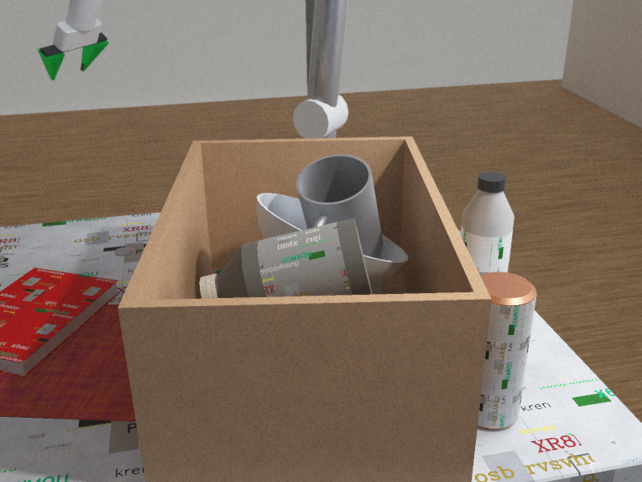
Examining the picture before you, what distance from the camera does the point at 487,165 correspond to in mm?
3798

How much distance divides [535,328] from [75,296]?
51.9 cm

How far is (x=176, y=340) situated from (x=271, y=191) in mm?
375

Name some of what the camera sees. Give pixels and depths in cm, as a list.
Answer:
- mug [337,186]: 75.1 cm
- bottle [295,266]: 56.1 cm

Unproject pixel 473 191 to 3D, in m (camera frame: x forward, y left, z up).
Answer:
(3.462, -0.755, 0.245)

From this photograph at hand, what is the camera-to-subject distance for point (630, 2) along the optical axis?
4.430 m

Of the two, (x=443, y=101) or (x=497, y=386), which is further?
(x=443, y=101)

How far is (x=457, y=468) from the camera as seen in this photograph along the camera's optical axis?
555mm

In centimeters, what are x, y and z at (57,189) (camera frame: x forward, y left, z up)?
(354.4, 134.0, 25.9)

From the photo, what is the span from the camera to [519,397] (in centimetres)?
60.8

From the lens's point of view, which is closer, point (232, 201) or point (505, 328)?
point (505, 328)

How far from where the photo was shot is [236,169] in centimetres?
83.1

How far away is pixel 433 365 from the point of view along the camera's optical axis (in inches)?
20.12

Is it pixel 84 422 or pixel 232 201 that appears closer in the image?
pixel 84 422

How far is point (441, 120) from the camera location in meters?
4.593

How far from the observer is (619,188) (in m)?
3.479

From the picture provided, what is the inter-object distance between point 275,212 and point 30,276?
323 millimetres

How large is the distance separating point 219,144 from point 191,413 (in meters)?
0.381
